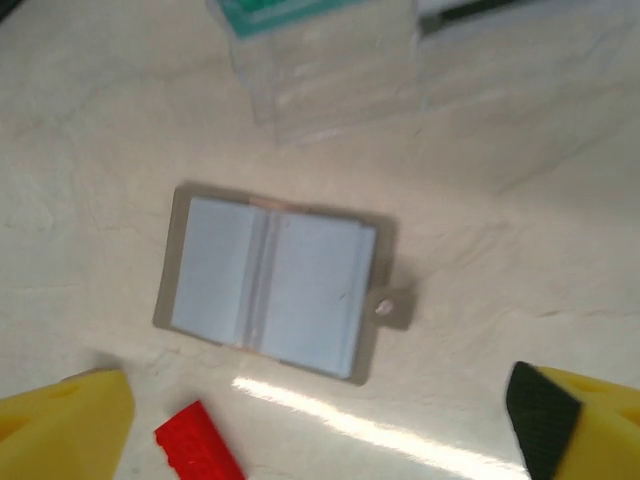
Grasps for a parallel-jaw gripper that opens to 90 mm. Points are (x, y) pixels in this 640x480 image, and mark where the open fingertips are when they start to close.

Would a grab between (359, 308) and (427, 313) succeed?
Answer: Yes

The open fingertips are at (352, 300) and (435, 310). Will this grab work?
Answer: Yes

